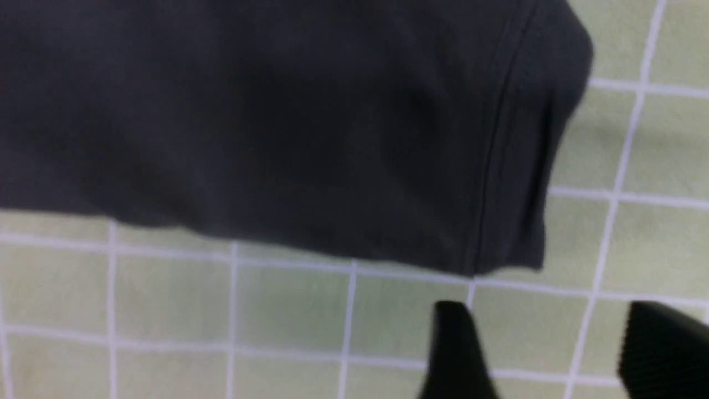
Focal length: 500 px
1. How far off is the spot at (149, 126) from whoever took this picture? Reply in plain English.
Roughly 18.3 centimeters.
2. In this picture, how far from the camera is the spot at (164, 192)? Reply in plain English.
Approximately 19.1 centimeters.
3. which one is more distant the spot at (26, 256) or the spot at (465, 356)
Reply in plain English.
The spot at (26, 256) sits farther back.
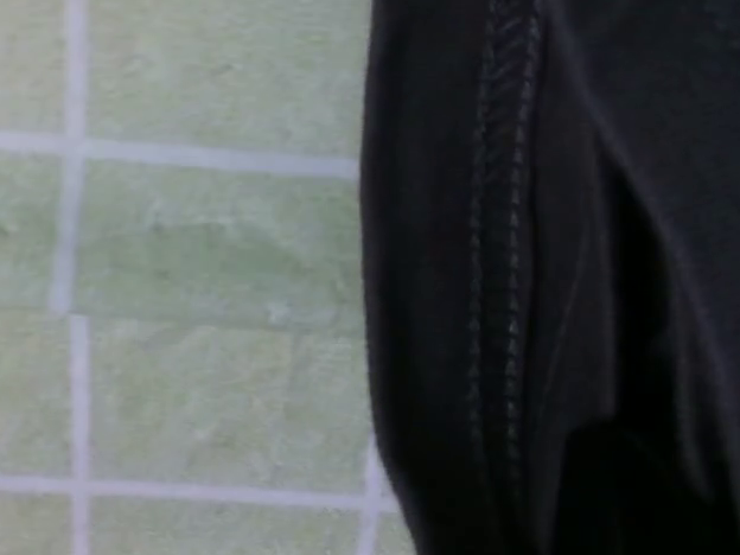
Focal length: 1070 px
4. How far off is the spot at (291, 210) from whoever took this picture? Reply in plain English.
Roughly 15.0 centimeters.
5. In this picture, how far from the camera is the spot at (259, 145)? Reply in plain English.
Approximately 14.5 centimeters.
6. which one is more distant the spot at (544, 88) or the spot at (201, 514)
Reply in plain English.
The spot at (201, 514) sits farther back.
